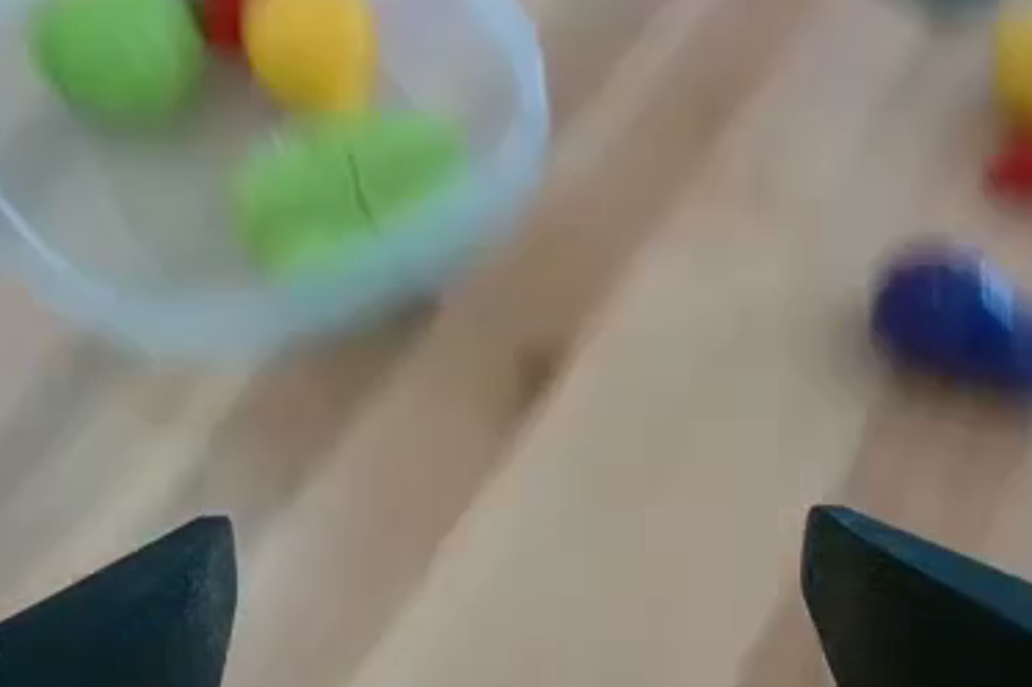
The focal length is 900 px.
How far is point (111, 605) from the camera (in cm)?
7.9
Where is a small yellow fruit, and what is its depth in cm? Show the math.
Location: (310, 26)
Endpoints: (246, 37), (373, 37)
Apparent size = 373 - 246 = 127 px
Real size: about 3.8 cm
Distance = focal length * real size / apparent size = 900 * 3.8 / 127 = 26.9 cm
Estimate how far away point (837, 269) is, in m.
0.305
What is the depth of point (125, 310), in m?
0.237
